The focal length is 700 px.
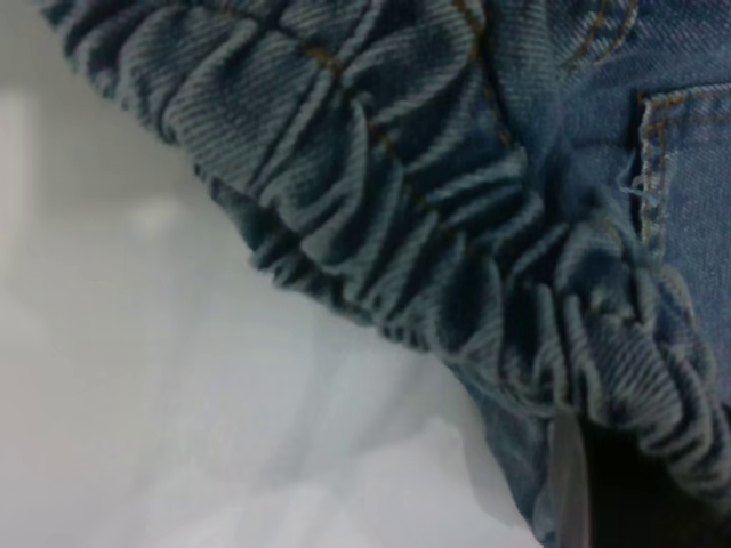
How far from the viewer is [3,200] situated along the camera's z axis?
0.160 m

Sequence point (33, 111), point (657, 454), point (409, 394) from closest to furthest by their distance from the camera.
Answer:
point (657, 454)
point (33, 111)
point (409, 394)

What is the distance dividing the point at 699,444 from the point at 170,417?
0.140 m

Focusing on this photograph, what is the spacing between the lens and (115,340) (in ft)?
0.602

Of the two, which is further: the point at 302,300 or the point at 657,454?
the point at 302,300

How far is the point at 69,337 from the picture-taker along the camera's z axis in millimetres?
178

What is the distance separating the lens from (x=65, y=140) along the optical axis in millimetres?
165

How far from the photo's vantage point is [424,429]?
0.229m

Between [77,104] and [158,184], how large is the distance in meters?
0.025

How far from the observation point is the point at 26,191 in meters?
0.162

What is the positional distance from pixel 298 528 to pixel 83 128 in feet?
0.442

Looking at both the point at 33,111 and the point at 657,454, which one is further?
the point at 33,111

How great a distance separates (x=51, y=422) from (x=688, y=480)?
0.151m

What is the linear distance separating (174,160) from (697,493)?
0.136 meters

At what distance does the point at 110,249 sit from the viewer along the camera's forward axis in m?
0.176

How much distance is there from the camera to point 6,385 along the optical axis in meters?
0.173

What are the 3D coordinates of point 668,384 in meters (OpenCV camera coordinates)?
(0.048, 0.016, 0.114)

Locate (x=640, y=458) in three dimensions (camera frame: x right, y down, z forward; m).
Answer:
(0.039, 0.026, 0.104)

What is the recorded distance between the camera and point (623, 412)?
0.113 metres

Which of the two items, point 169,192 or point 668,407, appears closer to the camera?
point 668,407

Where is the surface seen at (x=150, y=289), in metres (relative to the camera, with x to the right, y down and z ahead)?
(-0.058, 0.002, 0.183)

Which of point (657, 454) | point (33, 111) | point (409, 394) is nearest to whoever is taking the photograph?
point (657, 454)

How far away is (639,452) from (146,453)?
0.139 meters
